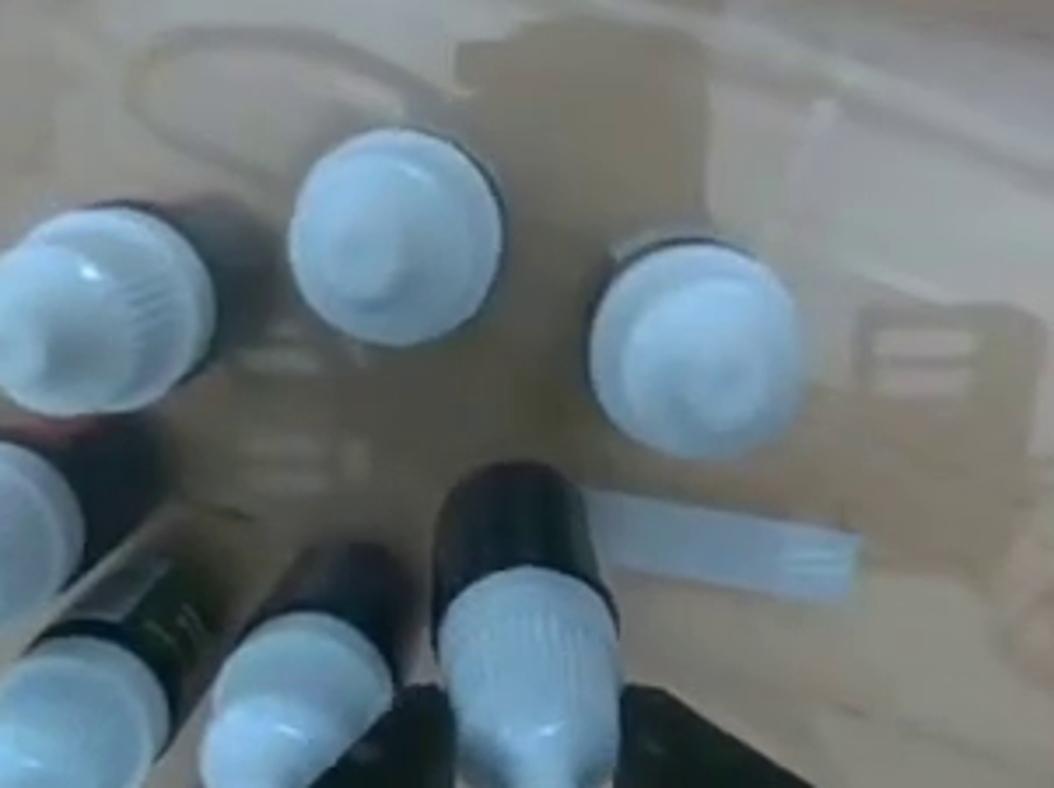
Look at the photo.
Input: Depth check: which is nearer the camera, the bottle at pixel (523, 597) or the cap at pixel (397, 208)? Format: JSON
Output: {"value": "cap"}
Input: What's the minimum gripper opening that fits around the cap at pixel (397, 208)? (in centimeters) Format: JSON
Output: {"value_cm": 2}
